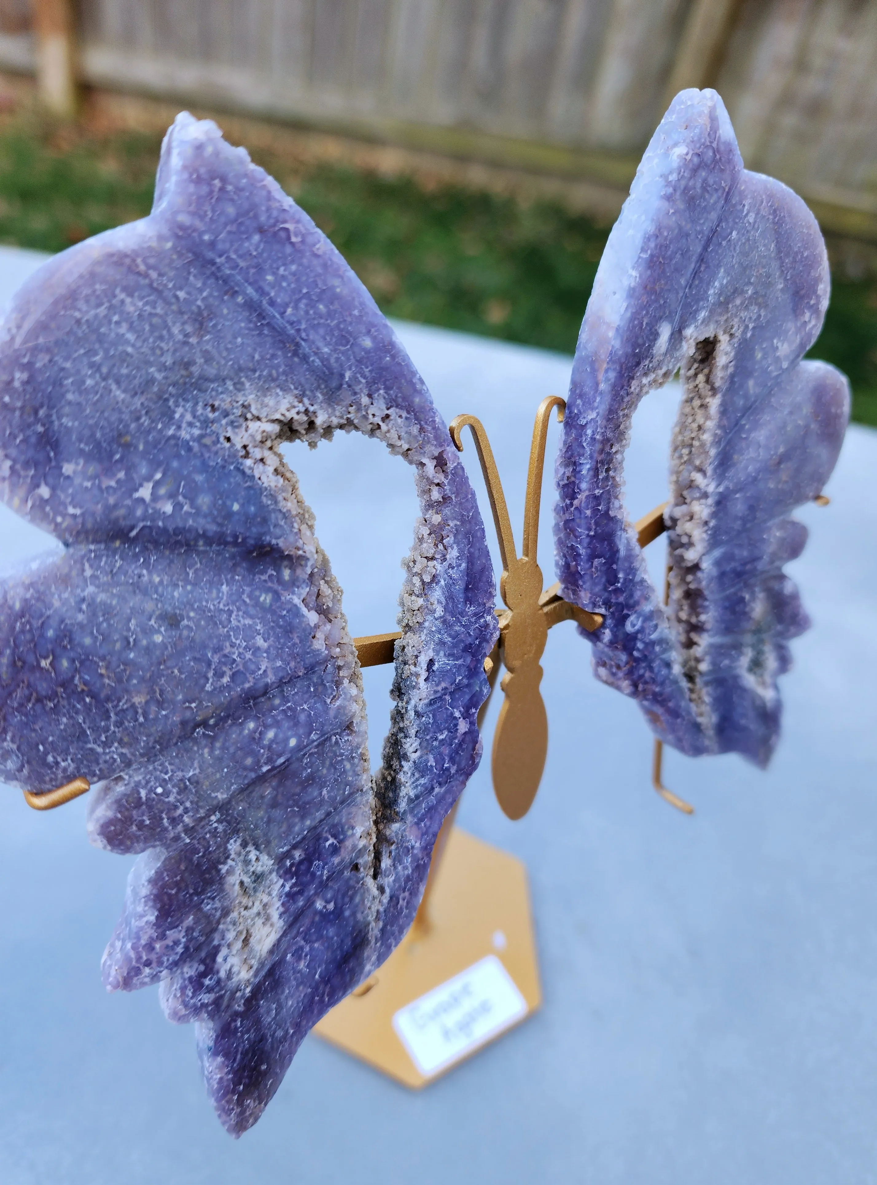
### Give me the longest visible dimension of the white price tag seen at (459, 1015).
0.027 meters

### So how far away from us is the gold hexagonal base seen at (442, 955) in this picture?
0.277 meters

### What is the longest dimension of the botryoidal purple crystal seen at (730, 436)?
0.116 meters

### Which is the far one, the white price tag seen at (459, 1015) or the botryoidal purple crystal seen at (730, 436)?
the white price tag

